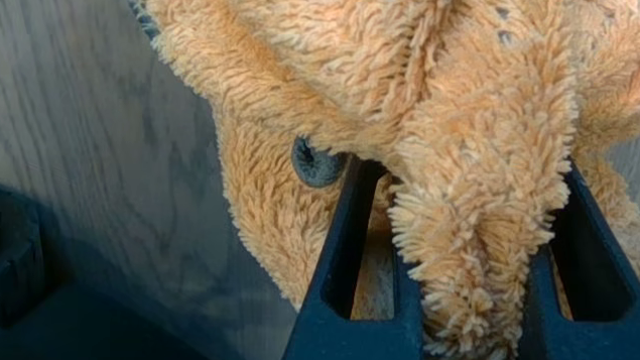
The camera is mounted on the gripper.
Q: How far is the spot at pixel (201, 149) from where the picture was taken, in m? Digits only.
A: 0.472
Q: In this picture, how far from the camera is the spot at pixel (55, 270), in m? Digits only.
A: 0.557
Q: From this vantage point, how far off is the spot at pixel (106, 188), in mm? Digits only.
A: 505
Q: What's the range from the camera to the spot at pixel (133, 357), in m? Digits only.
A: 0.467
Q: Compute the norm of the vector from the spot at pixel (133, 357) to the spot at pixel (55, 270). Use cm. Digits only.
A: 13.3
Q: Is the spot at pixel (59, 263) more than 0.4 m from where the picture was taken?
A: Yes
